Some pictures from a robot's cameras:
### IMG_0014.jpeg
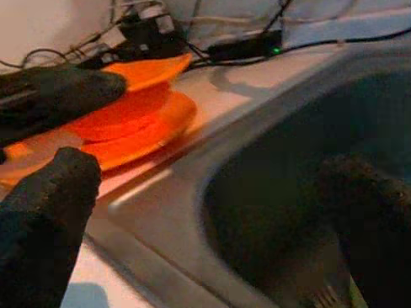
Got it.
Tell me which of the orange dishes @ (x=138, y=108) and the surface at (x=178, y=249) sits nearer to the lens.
The surface at (x=178, y=249)

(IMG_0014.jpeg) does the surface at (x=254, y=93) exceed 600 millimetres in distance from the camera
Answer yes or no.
No

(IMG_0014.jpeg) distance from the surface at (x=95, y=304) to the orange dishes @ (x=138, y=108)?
207 millimetres

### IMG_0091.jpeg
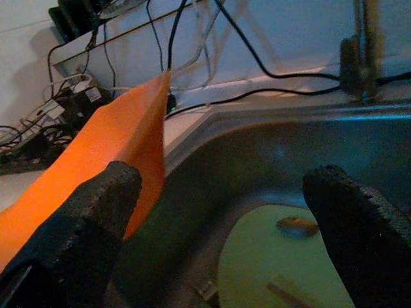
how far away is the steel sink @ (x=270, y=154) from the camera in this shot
442 millimetres

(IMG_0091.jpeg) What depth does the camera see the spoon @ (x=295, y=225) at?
418 millimetres

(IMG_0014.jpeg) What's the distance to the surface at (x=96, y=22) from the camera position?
855 millimetres

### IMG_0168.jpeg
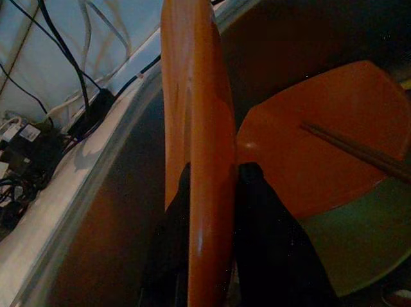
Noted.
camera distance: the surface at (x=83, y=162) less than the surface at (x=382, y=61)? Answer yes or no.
No

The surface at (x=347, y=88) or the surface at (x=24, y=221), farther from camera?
The surface at (x=24, y=221)

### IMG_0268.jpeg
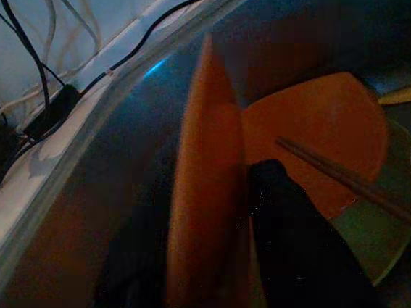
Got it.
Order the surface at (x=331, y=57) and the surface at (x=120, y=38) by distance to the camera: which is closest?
The surface at (x=331, y=57)

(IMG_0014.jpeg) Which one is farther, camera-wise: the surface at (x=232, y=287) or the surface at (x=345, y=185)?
The surface at (x=232, y=287)

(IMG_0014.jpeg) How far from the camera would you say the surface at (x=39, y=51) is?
778 millimetres

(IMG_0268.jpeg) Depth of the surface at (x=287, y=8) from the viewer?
283 millimetres

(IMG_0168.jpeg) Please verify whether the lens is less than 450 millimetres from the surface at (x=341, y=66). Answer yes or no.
Yes

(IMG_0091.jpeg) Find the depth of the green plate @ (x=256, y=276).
373 millimetres

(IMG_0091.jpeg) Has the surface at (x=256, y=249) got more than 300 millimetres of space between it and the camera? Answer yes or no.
Yes

